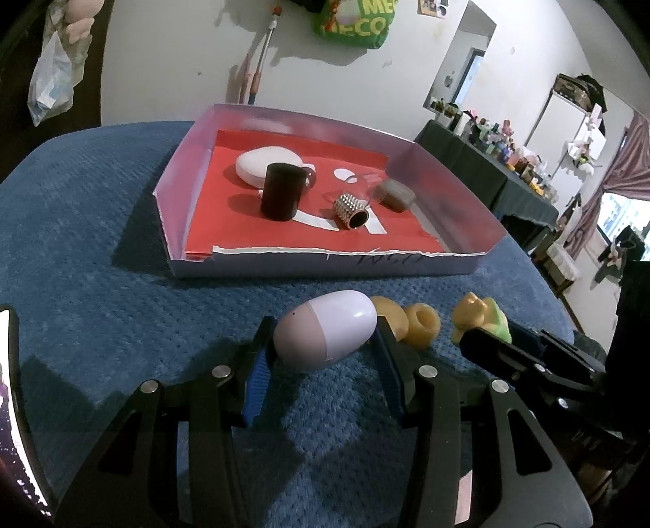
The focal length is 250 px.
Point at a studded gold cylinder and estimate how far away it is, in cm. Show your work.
Pixel: (350, 211)
Edges: (333, 204), (368, 219)
Size in pixels = sqrt((368 - 333)**2 + (219 - 204)**2) = 38 px
Physical size ~ 3.8 cm
Depth = focal length * physical size / size in pixels = 250 * 3.8 / 38 = 25.0 cm
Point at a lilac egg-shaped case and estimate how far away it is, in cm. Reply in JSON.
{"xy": [325, 329], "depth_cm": 9.2}
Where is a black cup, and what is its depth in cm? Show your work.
Pixel: (282, 191)
Edges: (276, 221), (290, 164)
Size in pixels = sqrt((290 - 276)**2 + (221 - 164)**2) = 59 px
Physical size ~ 5.2 cm
Depth = focal length * physical size / size in pixels = 250 * 5.2 / 59 = 22.0 cm
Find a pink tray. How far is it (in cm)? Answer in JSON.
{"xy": [179, 171], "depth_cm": 15.1}
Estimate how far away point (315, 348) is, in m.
0.091
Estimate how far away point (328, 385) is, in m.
0.136
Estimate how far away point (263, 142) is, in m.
0.299
